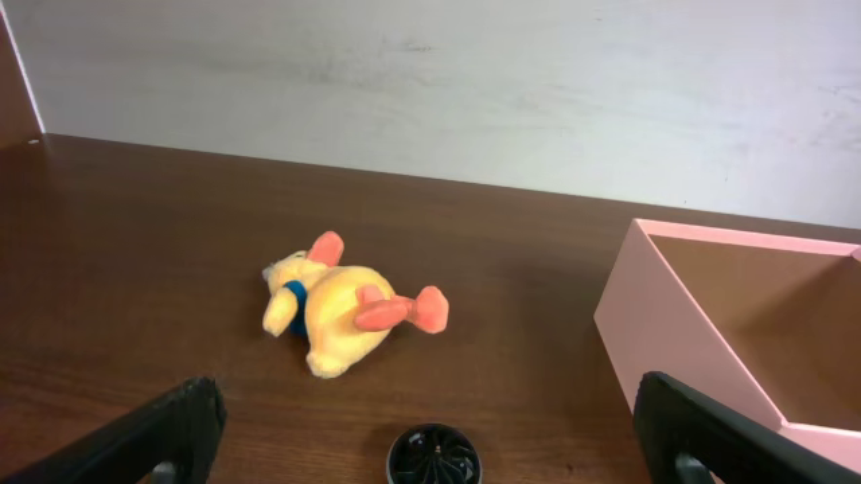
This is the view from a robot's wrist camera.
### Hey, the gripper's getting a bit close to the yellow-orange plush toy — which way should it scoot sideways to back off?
right

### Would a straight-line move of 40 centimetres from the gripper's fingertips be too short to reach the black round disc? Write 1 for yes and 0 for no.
0

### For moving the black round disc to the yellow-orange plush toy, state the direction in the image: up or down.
up

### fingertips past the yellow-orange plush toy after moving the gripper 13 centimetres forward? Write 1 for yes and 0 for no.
0

